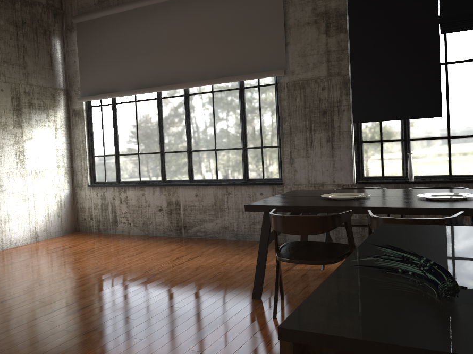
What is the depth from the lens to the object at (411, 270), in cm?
119.3
